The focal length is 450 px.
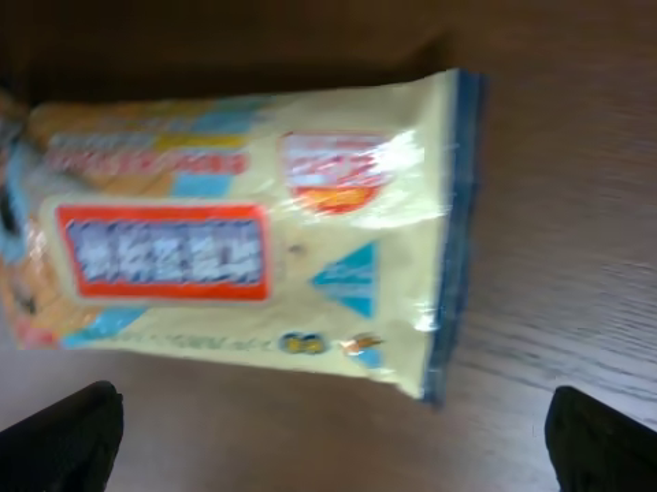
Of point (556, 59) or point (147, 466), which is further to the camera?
point (147, 466)

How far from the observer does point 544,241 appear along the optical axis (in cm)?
17.7

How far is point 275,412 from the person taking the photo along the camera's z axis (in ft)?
0.79

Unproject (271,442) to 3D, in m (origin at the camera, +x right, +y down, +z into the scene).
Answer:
(-0.032, 0.110, 0.249)

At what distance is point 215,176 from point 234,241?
0.085 ft

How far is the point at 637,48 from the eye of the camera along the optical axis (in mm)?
149

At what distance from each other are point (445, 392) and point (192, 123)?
0.536 ft

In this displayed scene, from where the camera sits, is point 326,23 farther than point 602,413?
Yes

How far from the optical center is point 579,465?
83 millimetres

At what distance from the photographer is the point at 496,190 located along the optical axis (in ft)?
0.57

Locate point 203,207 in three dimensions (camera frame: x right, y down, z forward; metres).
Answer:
(-0.048, -0.015, 0.171)

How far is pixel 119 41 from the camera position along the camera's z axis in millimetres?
194

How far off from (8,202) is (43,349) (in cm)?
12.5

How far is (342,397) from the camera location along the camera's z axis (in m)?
0.23

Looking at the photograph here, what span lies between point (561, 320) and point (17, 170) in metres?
0.23

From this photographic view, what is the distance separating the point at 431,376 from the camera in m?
0.19

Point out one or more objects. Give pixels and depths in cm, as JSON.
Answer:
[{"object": "yellow packet", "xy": [242, 246], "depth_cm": 17.4}]

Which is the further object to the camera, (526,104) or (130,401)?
(130,401)
